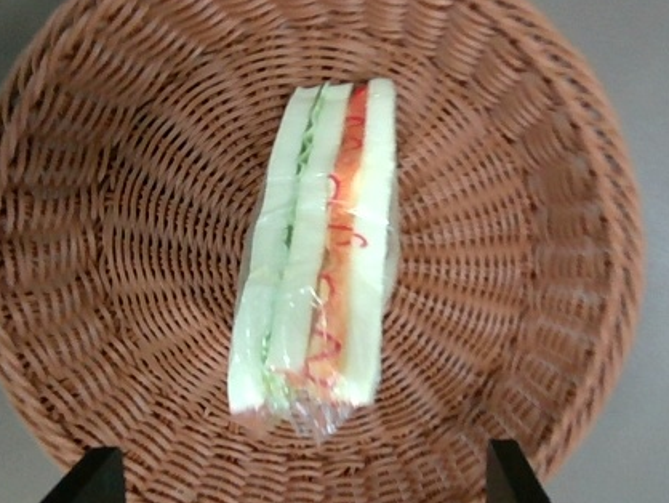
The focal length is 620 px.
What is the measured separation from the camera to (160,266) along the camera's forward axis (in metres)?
0.32

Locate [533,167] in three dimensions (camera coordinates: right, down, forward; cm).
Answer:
(9.5, -4.0, 28.8)

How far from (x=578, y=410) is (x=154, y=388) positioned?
0.696ft

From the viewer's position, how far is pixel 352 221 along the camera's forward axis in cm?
23.2

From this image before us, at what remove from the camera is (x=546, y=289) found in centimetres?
29.9

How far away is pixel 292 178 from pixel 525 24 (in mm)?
114

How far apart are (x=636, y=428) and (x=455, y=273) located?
0.474ft

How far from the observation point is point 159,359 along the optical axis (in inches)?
12.98

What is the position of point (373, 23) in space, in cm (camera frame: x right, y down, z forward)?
(1.8, -10.3, 27.9)

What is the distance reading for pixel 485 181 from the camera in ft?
0.98

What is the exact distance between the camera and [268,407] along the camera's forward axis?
0.675 feet

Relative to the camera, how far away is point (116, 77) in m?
0.28

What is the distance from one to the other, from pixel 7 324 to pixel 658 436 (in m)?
0.34

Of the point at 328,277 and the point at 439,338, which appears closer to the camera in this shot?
the point at 328,277

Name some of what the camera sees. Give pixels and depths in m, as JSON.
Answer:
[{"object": "round reddish-brown basket", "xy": [72, 138], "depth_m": 0.291}, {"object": "sandwich", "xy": [320, 252], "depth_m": 0.226}]

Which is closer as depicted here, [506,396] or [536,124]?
[536,124]

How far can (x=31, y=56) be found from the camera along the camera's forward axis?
0.26 meters

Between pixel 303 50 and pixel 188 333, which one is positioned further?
pixel 188 333
